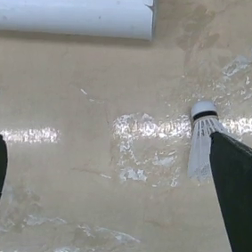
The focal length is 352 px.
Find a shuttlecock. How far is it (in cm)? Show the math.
Position in the image: (203, 138)
Edges: (205, 180), (209, 101)
Span in pixels = sqrt((209 - 205)**2 + (180 - 101)**2) = 79 px
Actual span ~ 8.2 cm
Distance = focal length * actual span / span in pixels = 352 * 8.2 / 79 = 36.5 cm
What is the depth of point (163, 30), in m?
0.41
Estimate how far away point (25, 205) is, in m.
0.39
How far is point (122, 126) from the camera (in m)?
0.39
